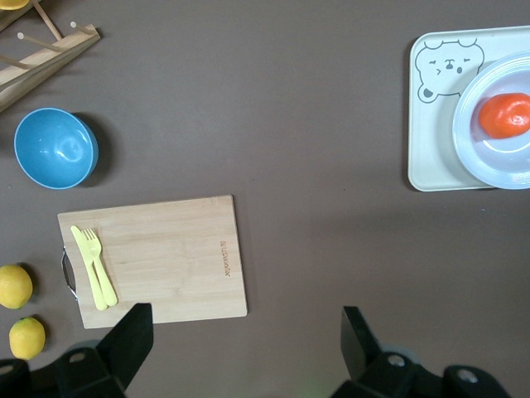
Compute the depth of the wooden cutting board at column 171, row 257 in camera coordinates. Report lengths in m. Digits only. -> 0.604
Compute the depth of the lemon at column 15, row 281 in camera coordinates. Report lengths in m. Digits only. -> 0.592
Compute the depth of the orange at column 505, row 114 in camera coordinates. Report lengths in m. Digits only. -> 0.508
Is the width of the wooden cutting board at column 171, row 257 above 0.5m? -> nope
